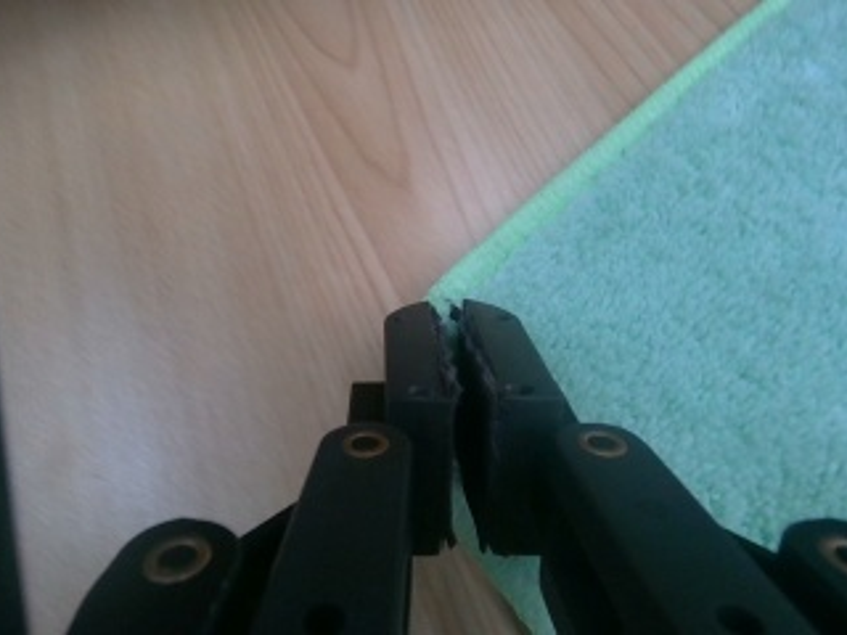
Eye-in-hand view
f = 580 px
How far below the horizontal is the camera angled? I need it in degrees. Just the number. 69
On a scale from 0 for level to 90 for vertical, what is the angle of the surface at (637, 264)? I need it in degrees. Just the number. 4
